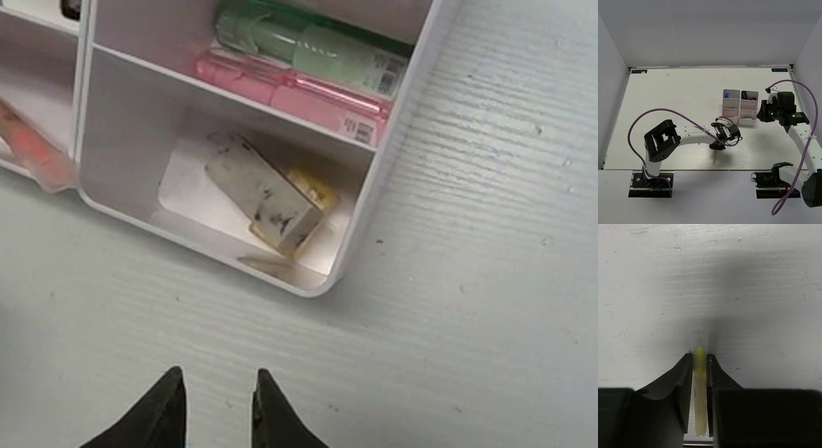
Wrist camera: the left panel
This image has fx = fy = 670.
* **TCP lateral offset to the green marker at (314,46):** 0.03 m right
* **the bins at (92,111) fingertip range:** 0.11 m
* **the green marker at (314,46) forward separation from the jaw tips along the gripper's axis:** 0.16 m
* **sideways offset of the pink marker at (290,91) from fingertips:** 0.02 m right
